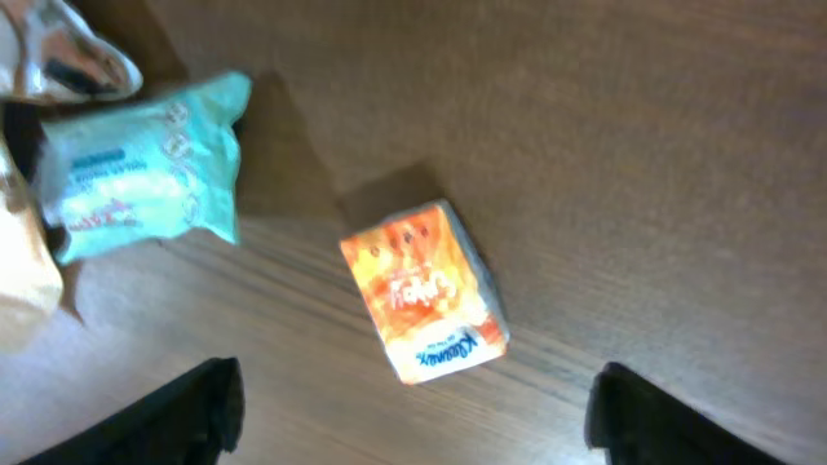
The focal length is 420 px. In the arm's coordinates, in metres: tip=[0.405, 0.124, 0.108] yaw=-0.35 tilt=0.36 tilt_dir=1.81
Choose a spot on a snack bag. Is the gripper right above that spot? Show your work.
Snack bag: at (423, 279)
Spot straight below the gripper: (451, 287)
Offset right in the image ≈ -0.012 m
Offset up in the image ≈ 0.003 m
Image right, in the arm's axes = (cos(yaw), sin(yaw)) = (cos(-0.35), sin(-0.35)) = (0.939, -0.343)
Image up, in the arm's axes = (-sin(yaw), cos(yaw)) = (0.343, 0.939)
Move = offset right · image right + offset up · image up = -0.012 · (0.939, -0.343) + 0.003 · (0.343, 0.939) = (-0.010, 0.007) m
New position = tip + move = (0.405, 0.124) + (-0.010, 0.007) = (0.395, 0.131) m
Length of the move = √((-0.010)² + 0.007²) = 0.012 m
Lined up (within 0.02 m)? 0.012 < 0.02, so yes
